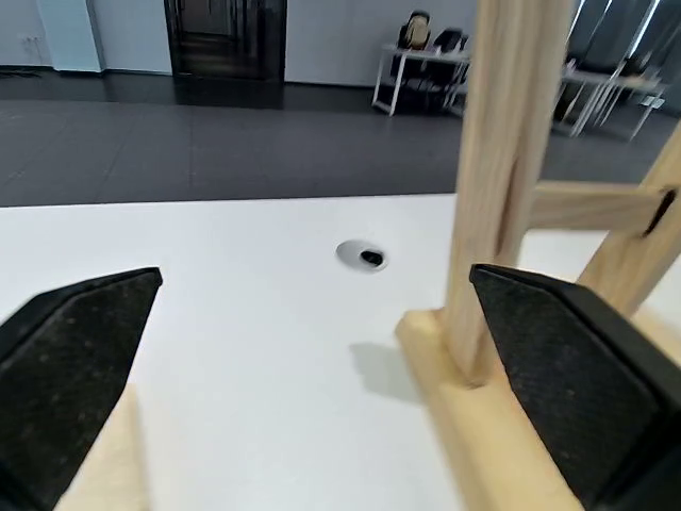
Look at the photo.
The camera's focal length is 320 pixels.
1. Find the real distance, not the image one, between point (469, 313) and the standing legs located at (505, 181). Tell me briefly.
approx 8.3 cm
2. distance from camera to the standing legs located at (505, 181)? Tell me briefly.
That's 16.0 cm.
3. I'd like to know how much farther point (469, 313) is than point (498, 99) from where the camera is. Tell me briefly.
Around 4.8 cm deeper.
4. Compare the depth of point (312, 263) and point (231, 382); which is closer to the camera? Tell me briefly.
Point (231, 382) is closest.
